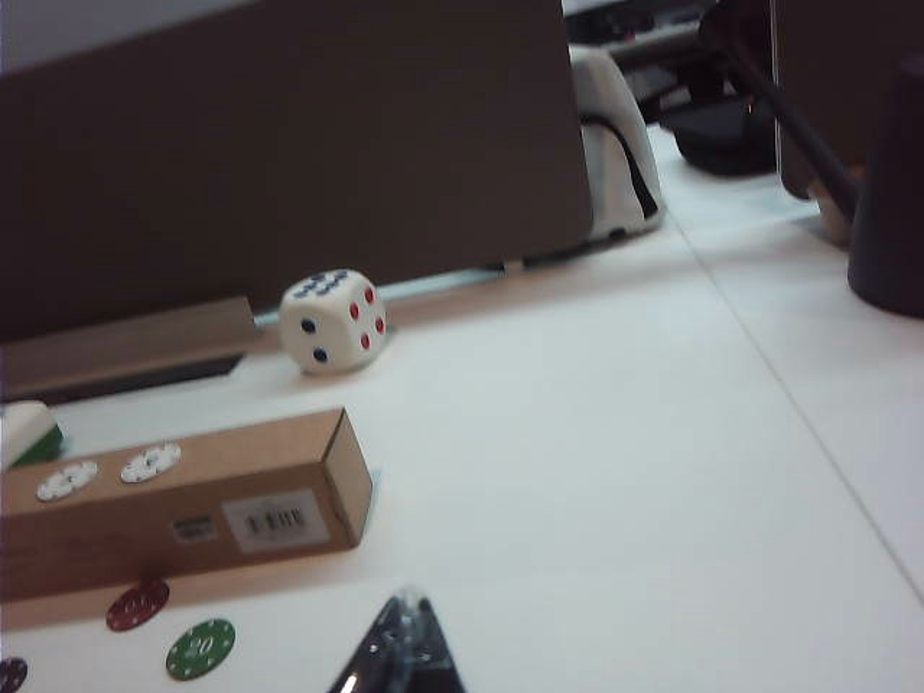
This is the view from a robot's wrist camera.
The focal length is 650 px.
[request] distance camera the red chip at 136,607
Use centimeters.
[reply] roughly 41.8 cm
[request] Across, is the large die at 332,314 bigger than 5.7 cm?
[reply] yes
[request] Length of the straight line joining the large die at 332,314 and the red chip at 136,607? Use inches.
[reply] roughly 11.7 in
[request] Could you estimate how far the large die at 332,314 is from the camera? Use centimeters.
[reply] roughly 62.6 cm
